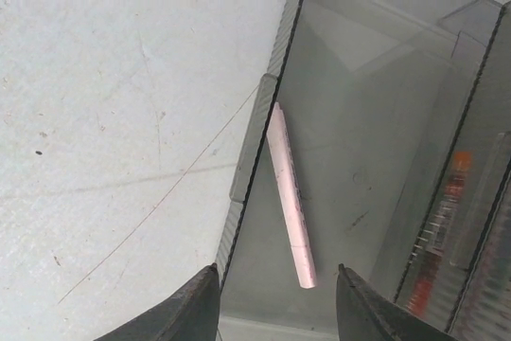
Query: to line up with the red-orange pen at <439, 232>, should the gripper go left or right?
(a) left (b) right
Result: (b)
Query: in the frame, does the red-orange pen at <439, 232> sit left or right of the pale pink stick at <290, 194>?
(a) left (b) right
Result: (b)
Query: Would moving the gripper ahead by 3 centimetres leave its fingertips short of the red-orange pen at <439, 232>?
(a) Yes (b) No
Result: (a)
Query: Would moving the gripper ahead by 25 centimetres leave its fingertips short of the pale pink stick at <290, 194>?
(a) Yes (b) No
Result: (b)
